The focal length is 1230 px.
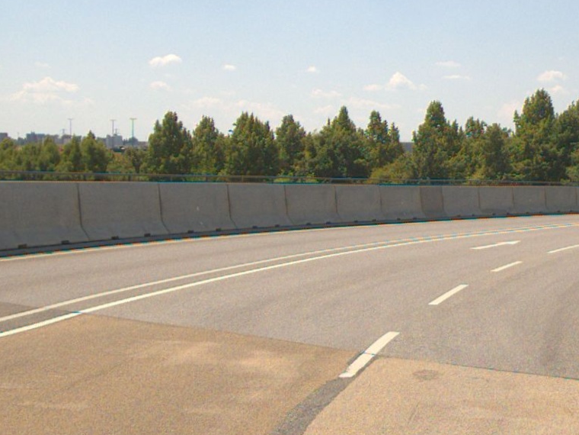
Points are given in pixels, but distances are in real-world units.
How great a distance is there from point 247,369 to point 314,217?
84.4 feet

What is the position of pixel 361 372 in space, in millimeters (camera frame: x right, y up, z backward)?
(603, -1239, -10409)

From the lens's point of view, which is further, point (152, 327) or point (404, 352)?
point (152, 327)

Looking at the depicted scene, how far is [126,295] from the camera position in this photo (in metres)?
16.0

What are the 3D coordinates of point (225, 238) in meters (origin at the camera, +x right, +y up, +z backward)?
(-1.45, -0.47, -29.39)

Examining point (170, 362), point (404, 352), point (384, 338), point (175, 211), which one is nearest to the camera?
point (170, 362)

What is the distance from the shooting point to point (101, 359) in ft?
35.2

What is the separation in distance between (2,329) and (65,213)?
11.8m

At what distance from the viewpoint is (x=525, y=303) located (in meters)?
16.1

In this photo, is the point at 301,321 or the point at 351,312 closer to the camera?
the point at 301,321

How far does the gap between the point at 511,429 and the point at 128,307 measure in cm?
767

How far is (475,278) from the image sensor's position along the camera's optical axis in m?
19.9

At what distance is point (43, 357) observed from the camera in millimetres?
10762

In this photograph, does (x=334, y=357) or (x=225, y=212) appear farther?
(x=225, y=212)

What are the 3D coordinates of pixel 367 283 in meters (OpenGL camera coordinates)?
(1.18, -0.95, -18.66)

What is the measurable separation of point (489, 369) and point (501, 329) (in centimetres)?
298

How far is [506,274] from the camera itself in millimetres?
20799

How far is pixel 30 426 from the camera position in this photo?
7.91 meters

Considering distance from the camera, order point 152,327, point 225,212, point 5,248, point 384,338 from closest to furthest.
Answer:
point 384,338, point 152,327, point 5,248, point 225,212

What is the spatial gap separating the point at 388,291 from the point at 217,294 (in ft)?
8.42

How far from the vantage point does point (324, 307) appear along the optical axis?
15.2 metres

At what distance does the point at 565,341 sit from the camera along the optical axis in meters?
12.5

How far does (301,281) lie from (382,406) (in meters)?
9.74
